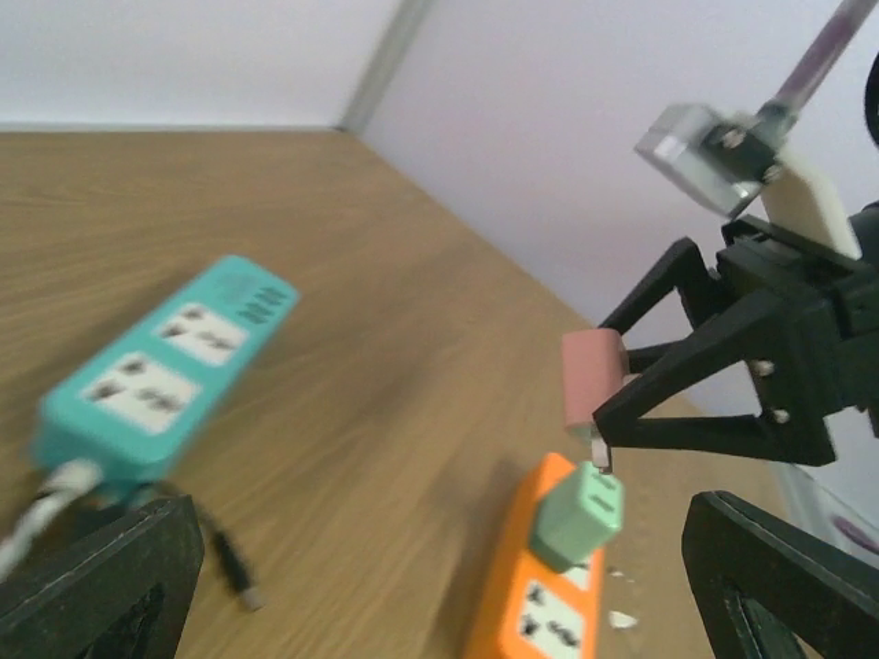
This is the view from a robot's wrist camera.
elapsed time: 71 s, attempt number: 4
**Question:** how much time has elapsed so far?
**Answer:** 71 s have elapsed.

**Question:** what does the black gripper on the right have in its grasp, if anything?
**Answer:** it's holding a small pink piece with metal prongs.

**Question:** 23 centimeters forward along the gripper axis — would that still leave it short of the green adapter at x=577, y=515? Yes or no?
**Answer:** No.

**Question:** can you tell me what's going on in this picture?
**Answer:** a black robot gripper holds a small pink plug-like piece above an orange power strip on a wooden table, with a teal power strip off to the left.

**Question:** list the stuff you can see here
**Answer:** teal power strip, orange power strip, green cube-shaped adapter, pink plug-like piece, cables, robot gripper, wooden table

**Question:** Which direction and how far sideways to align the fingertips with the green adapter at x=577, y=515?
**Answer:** Around 6.7 centimeters right.

